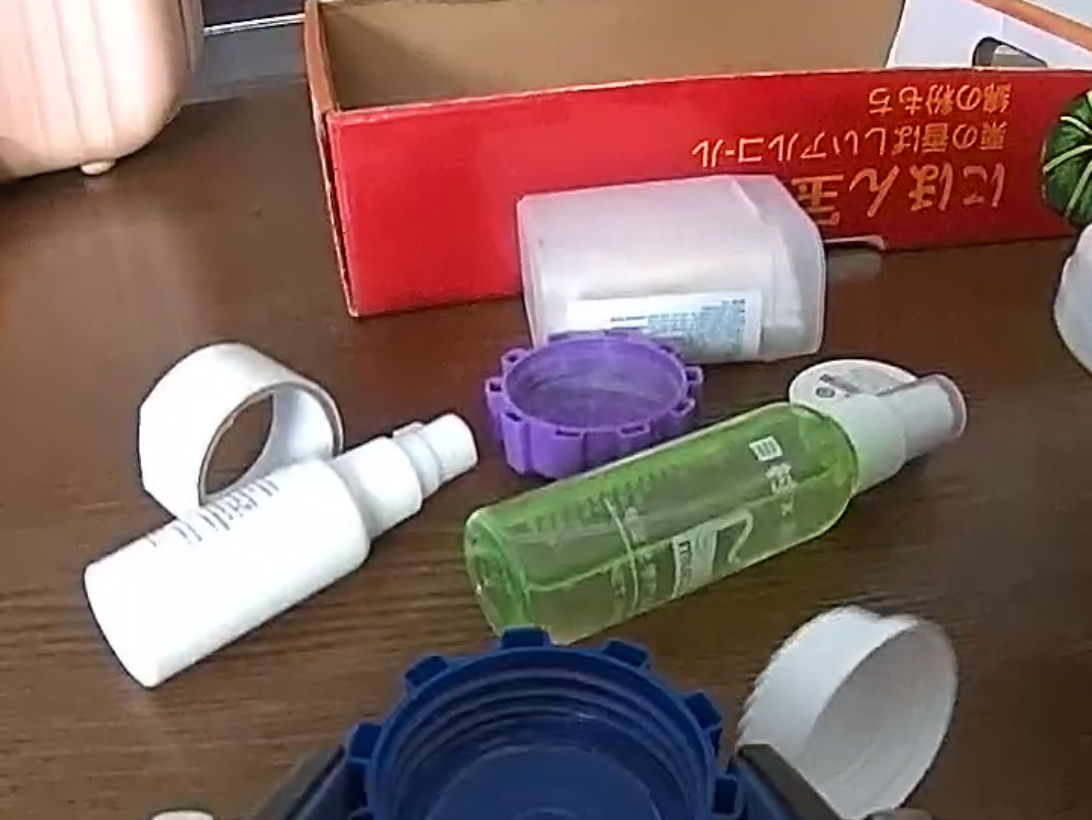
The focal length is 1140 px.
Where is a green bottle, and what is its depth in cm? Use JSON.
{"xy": [582, 553], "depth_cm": 22.0}
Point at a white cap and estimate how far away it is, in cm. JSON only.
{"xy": [859, 690], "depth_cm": 17.5}
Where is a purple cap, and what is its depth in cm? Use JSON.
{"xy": [573, 403], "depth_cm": 28.4}
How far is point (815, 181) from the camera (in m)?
0.37
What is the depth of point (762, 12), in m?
0.55
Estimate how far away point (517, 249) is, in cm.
36.1
